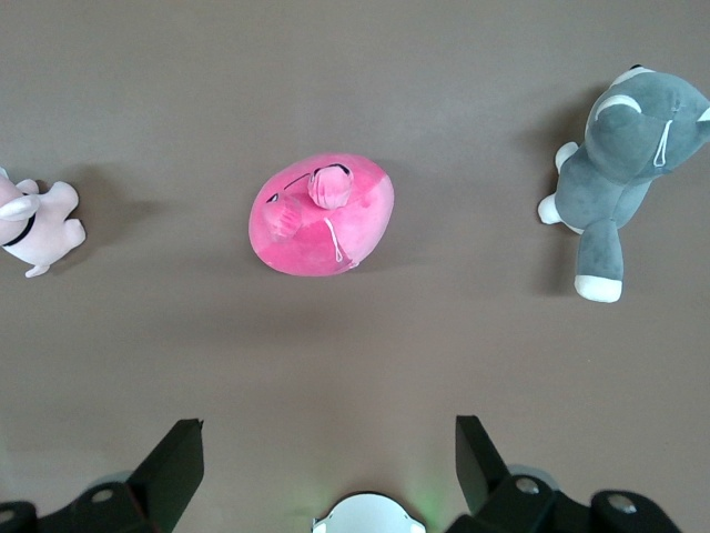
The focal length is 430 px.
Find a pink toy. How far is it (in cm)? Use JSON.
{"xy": [322, 212], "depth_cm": 46.2}
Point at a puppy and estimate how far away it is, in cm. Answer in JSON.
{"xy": [33, 229], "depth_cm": 56.0}
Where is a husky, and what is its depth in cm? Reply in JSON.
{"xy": [622, 166], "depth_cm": 46.3}
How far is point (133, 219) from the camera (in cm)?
63.0
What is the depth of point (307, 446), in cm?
69.7
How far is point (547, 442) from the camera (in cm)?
67.4
